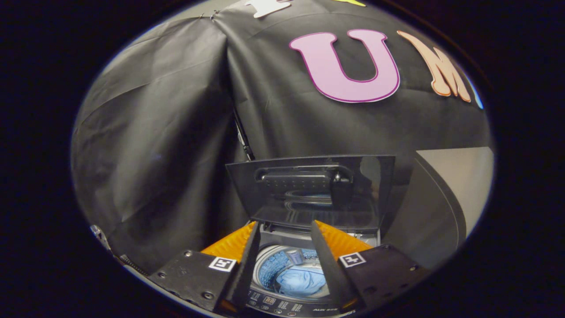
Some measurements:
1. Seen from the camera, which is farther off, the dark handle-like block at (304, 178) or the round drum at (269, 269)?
round drum
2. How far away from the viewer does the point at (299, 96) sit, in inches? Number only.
15.0
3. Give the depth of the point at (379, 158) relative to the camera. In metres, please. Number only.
0.194
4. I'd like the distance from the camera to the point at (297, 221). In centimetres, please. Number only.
31.8
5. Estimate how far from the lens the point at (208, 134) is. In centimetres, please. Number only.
35.4
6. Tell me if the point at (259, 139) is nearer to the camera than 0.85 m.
yes
